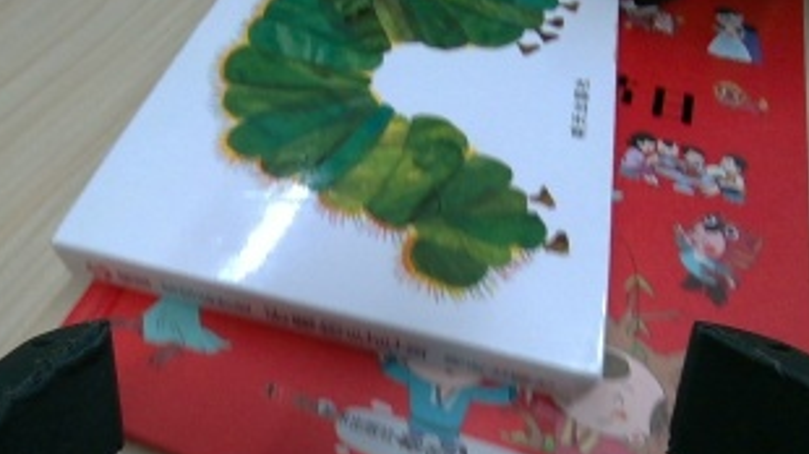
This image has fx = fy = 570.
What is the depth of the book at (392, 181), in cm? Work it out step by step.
Real size ≈ 13.1 cm
Edges: (100, 169), (609, 190)
Size in pixels = sqrt((609 - 100)^2 + (190 - 169)^2) = 509 px
Depth = focal length * real size / size in pixels = 570 * 13.1 / 509 = 14.7 cm
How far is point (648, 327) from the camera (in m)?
0.139
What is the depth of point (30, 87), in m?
0.202
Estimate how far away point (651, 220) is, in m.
0.156
